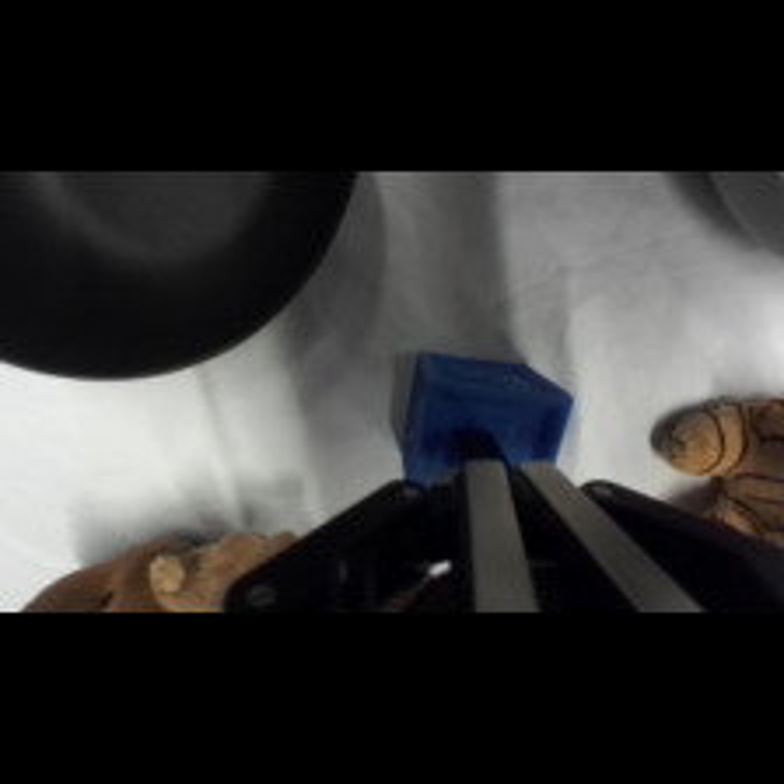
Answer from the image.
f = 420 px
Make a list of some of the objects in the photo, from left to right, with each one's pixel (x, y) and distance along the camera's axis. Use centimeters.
1. black bowl: [103, 274]; 18.0 cm
2. blue block: [453, 400]; 15.6 cm

